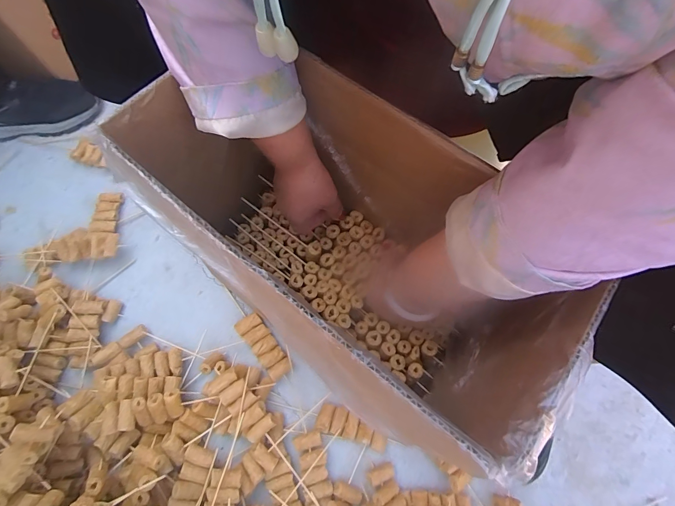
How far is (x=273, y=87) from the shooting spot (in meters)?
0.302

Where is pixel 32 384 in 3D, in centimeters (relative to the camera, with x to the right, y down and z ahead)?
(-42.1, 18.2, 48.9)

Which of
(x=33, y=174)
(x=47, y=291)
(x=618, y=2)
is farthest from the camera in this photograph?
(x=33, y=174)

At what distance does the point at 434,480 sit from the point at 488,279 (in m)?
0.392

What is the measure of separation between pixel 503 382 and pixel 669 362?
0.451 feet

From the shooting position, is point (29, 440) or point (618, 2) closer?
point (618, 2)

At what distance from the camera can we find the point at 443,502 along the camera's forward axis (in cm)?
46.5

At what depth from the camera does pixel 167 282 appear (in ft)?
1.944

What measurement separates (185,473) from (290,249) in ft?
1.058

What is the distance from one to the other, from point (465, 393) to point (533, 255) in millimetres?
182

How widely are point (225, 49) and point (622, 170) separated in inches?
10.30

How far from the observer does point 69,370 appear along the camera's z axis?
0.536 m

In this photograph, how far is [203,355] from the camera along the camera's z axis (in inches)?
20.98

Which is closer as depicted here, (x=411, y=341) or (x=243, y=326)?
(x=411, y=341)

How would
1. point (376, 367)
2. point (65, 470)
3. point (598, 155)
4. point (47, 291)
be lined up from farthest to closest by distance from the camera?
point (47, 291) → point (65, 470) → point (376, 367) → point (598, 155)

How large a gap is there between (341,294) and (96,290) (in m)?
0.414

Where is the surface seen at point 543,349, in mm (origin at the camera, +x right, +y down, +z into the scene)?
(155, 72, 267)

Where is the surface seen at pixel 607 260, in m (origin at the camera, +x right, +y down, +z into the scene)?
(0.145, 0.004, 0.191)

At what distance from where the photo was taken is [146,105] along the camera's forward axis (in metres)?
0.310

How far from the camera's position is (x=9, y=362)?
1.510ft

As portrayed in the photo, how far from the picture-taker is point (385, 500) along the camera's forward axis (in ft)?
1.513

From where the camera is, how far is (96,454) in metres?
0.492
